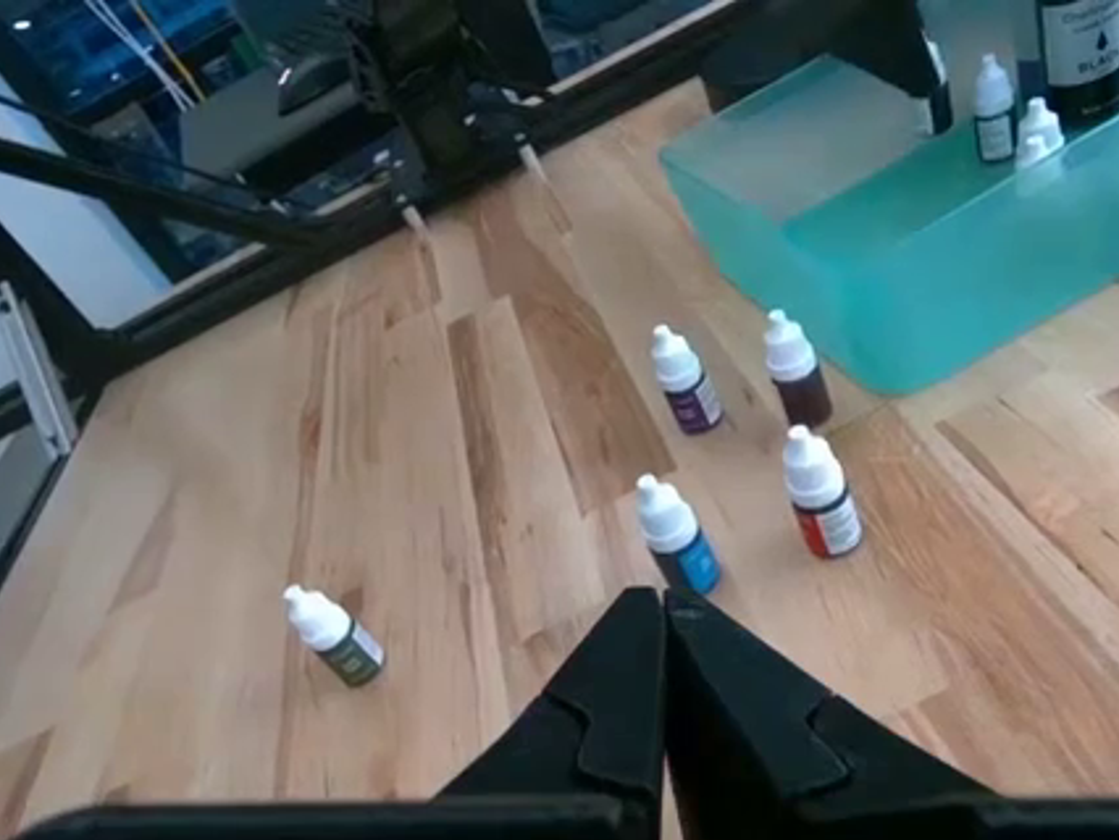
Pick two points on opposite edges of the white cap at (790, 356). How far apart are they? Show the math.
Physical size ≈ 2.4 cm
Edge pixels: (787, 315), (793, 380)
Size in the image = √((793 - 787)² + (380 - 315)²) = 65 px
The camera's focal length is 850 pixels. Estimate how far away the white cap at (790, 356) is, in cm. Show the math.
Distance from the camera = focal length · physical size / size in the image = 850 · 2.4 / 65 = 31.4 cm
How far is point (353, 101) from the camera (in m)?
0.908
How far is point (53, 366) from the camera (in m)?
0.701
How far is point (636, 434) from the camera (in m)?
0.374
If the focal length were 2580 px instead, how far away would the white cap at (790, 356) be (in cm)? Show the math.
Distance from the camera = focal length · physical size / size in the image = 2580 · 2.4 / 65 = 95.3 cm
